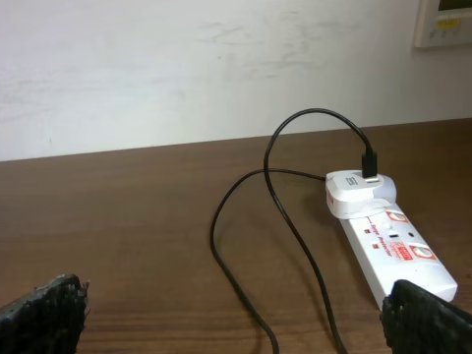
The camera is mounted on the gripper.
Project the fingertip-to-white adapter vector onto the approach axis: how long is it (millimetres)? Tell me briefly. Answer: About 167 mm.
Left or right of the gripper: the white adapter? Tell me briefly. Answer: I'm going with right.
